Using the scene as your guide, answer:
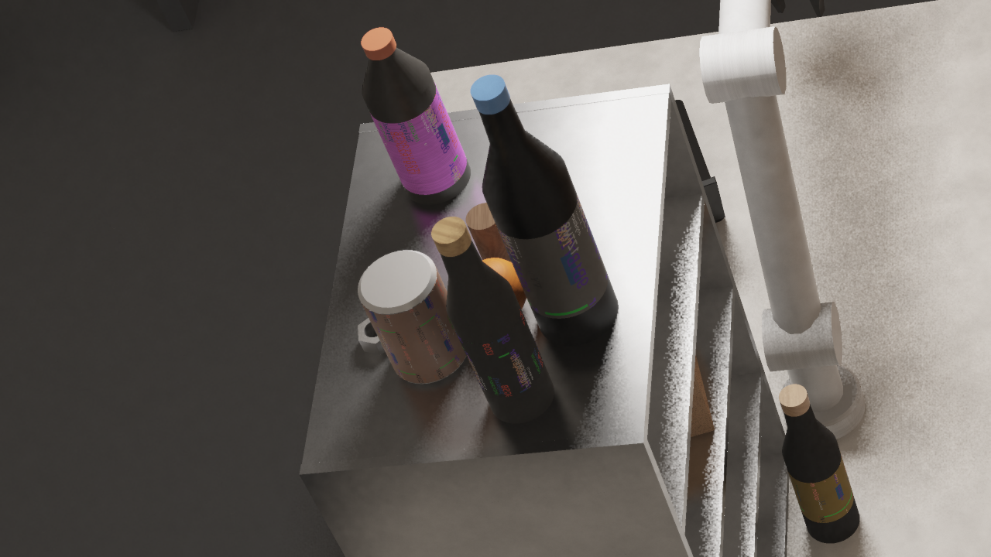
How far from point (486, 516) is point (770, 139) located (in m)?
0.598

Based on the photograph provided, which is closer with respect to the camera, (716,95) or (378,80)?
(378,80)

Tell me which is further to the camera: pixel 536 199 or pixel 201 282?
pixel 201 282

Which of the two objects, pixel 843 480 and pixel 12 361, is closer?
pixel 843 480

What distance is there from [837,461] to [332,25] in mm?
2220

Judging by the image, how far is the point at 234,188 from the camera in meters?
4.656

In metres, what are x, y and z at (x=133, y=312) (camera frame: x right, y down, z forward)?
(-0.615, 0.057, 4.527)

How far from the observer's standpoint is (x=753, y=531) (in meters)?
2.777

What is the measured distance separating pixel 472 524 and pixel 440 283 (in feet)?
0.758

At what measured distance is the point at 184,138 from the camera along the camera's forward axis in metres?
4.776

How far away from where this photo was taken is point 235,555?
411.9 centimetres

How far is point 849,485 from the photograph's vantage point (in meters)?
2.900

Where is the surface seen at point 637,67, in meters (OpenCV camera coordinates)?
(0.187, -0.278, 3.507)

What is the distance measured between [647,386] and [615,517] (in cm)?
13.2

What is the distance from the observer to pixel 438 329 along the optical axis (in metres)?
2.386

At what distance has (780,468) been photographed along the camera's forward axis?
3006 mm

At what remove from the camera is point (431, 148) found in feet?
8.288
